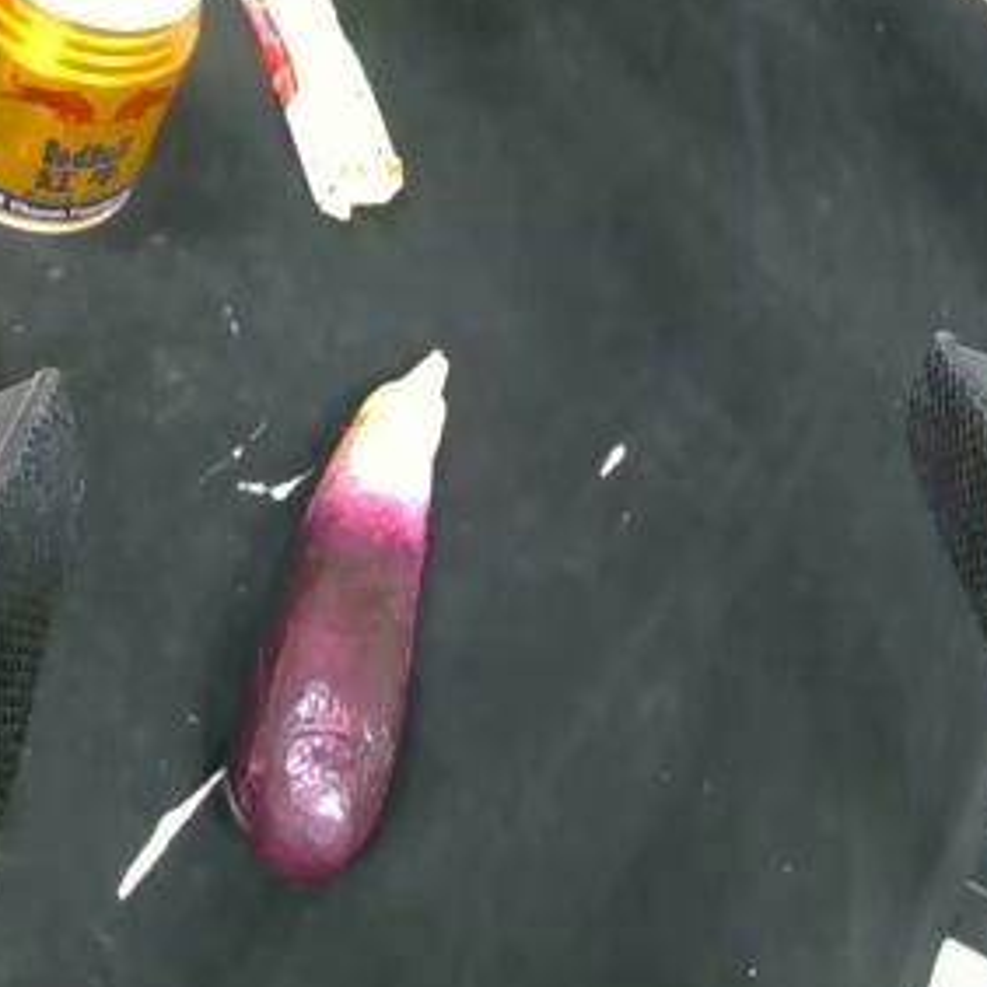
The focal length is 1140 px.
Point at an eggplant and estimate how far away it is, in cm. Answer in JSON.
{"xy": [344, 635], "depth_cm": 28.9}
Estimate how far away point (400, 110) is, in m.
0.425
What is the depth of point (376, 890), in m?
0.301
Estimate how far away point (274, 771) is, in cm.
27.4
